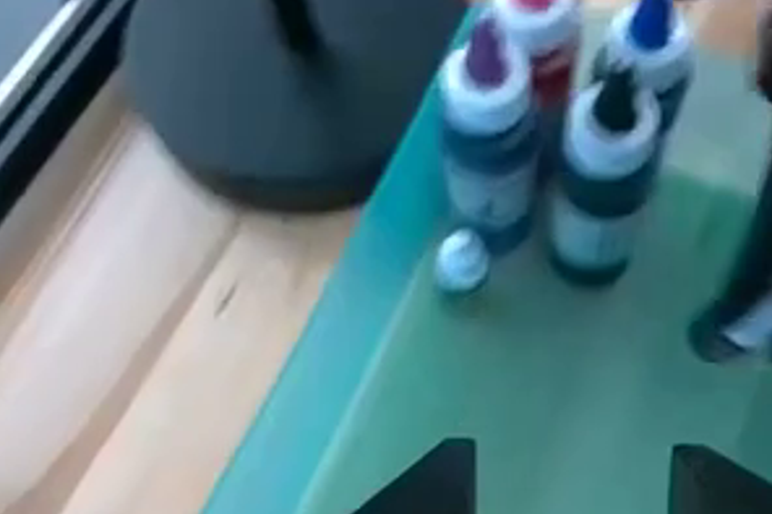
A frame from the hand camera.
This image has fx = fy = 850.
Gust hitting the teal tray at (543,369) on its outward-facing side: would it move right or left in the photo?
left
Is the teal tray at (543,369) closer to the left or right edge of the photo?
right
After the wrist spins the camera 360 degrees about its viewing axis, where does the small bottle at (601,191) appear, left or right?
right
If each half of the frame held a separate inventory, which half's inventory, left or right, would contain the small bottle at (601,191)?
right
